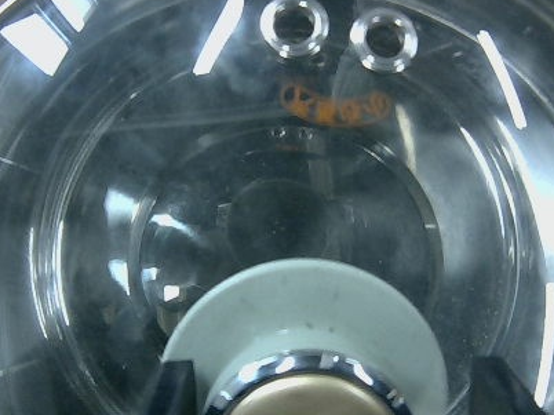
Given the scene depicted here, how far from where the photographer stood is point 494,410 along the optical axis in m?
0.12

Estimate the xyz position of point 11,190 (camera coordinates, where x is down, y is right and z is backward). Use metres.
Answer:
(-0.005, -0.077, -0.189)

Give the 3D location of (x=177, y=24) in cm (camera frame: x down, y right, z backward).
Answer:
(-5.0, -2.7, -18.0)

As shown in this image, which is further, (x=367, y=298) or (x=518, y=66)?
(x=518, y=66)

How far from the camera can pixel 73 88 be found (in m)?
0.18

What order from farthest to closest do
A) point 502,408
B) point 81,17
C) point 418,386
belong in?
1. point 81,17
2. point 418,386
3. point 502,408

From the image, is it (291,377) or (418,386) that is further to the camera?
(418,386)

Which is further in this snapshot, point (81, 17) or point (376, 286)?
point (81, 17)

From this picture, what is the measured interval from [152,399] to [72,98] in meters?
0.09

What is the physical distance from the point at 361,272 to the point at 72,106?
9.6cm

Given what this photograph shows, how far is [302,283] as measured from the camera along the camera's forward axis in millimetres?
144

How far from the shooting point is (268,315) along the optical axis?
14.2 cm

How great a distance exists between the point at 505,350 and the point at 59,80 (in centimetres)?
16.9

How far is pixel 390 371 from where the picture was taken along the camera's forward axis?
0.457 feet

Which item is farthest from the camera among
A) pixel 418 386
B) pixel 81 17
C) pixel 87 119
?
pixel 87 119

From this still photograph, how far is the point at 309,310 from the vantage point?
0.462 feet

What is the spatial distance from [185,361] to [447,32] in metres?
0.12

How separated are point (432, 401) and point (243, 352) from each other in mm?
47

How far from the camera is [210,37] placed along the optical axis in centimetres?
18.7

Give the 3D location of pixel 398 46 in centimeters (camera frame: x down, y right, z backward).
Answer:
(-4.7, 3.6, -19.1)

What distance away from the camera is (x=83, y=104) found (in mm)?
186

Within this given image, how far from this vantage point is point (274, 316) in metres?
0.14
